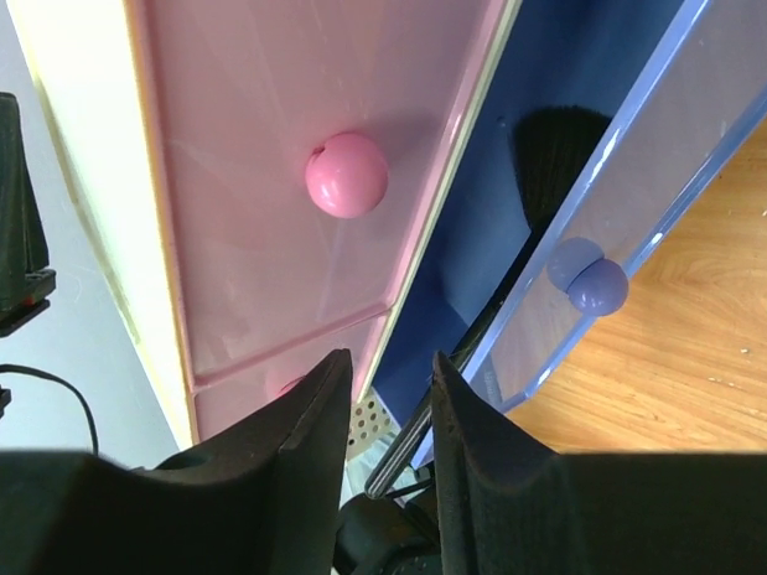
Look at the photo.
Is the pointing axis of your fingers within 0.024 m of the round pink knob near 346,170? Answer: No.
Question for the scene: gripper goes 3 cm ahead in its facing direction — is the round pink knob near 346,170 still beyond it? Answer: No.
